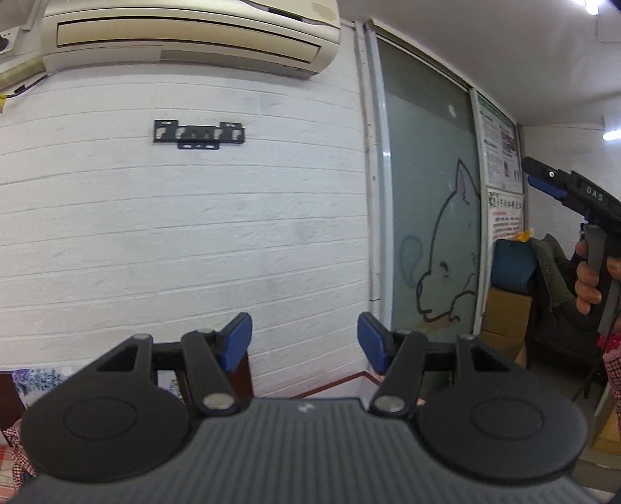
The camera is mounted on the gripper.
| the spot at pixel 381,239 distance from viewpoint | 101 cm. |
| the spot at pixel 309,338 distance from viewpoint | 91 cm. |
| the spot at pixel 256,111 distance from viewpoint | 75 cm. |
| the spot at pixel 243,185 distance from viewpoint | 75 cm. |
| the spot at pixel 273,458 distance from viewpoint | 4 cm. |
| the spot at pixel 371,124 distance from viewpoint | 96 cm. |
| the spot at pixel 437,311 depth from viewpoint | 128 cm. |
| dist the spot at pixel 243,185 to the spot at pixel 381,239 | 53 cm. |
